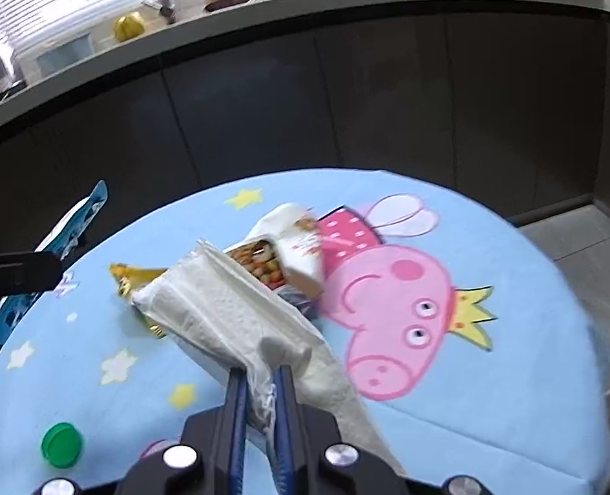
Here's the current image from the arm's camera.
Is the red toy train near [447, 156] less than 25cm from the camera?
I'd need a view that shows the red toy train, and this one doesn't.
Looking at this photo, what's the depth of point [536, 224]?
124.7cm
